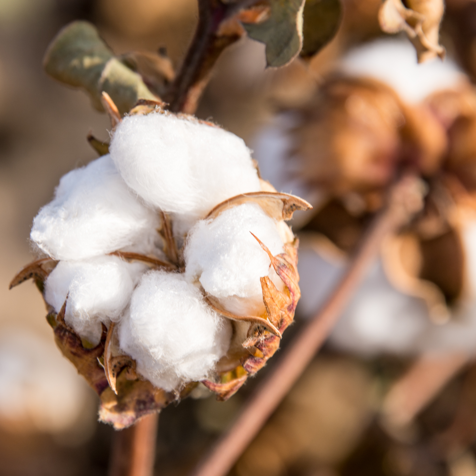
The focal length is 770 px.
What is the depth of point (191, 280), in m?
0.159
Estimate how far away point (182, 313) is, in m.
0.155
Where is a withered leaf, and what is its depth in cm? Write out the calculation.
Pixel: (258, 332)
Endpoints: (225, 399), (298, 242)
Size in the image = sqrt((298 - 225)**2 + (399 - 242)**2) = 173 px
Real size ~ 3.5 cm
Depth = focal length * real size / size in the image = 770 * 3.5 / 173 = 15.6 cm
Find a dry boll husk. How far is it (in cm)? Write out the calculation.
Pixel: (246, 329)
Endpoints: (86, 379), (308, 208)
Size in the image = sqrt((308 - 86)**2 + (379 - 208)**2) = 280 px
Real size ~ 6.0 cm
Depth = focal length * real size / size in the image = 770 * 6.0 / 280 = 16.5 cm
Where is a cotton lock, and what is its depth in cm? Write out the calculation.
Pixel: (182, 162)
Endpoints: (111, 143), (259, 185)
Size in the image = sqrt((259 - 111)**2 + (185 - 143)**2) = 154 px
Real size ~ 3.2 cm
Depth = focal length * real size / size in the image = 770 * 3.2 / 154 = 16.0 cm
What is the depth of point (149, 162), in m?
0.157
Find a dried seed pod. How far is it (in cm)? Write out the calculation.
Pixel: (161, 284)
Endpoints: (101, 419), (239, 141)
Size in the image = sqrt((239 - 101)**2 + (419 - 141)**2) = 310 px
Real size ~ 6.5 cm
Depth = focal length * real size / size in the image = 770 * 6.5 / 310 = 16.1 cm
